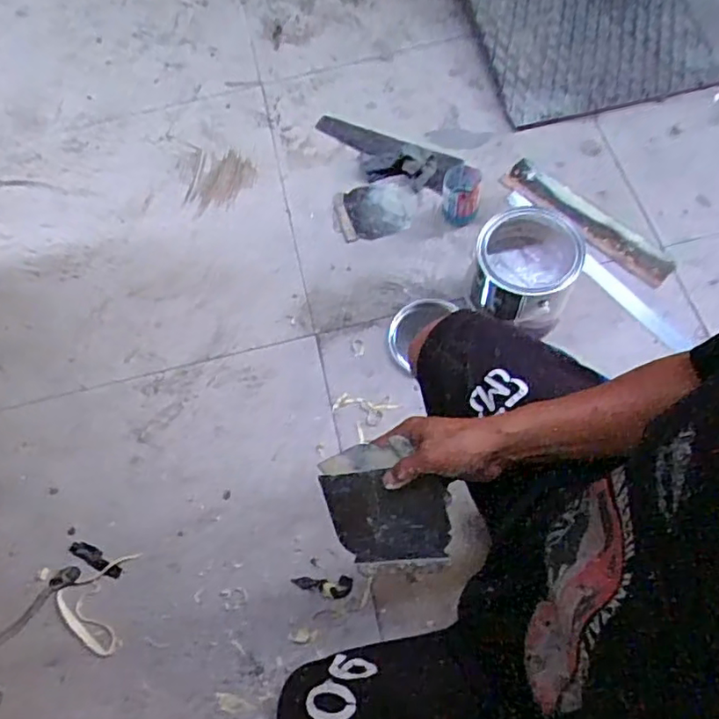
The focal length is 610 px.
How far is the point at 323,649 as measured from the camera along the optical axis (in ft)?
2.634

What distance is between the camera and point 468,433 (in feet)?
1.710

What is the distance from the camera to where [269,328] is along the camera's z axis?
39.63 inches

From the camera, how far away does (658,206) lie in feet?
3.331

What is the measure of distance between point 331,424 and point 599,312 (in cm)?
45.1

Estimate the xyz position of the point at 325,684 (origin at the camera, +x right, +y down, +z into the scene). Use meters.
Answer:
(-0.037, 0.359, 0.674)

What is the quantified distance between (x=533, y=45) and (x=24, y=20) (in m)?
1.068

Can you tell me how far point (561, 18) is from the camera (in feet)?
3.832

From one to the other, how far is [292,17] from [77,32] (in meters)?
0.454

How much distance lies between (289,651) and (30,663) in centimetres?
35.6

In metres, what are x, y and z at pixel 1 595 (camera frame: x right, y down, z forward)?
(-0.508, 0.335, 0.866)

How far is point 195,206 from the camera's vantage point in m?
1.106

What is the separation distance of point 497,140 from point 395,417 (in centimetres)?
55.4

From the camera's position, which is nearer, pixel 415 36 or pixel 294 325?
pixel 294 325

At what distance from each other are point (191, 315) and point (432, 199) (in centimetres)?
46.5

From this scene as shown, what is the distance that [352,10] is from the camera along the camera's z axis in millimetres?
1310

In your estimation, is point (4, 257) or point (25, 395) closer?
point (25, 395)

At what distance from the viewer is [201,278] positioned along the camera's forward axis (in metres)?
1.039

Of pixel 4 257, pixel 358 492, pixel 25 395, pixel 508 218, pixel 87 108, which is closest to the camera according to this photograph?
pixel 358 492

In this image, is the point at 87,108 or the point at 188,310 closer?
the point at 188,310

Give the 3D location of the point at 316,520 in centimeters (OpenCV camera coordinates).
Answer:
(-6.1, 23.2, 87.9)

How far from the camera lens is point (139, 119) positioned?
1.228 meters

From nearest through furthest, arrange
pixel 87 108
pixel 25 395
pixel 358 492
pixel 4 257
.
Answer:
1. pixel 358 492
2. pixel 25 395
3. pixel 4 257
4. pixel 87 108
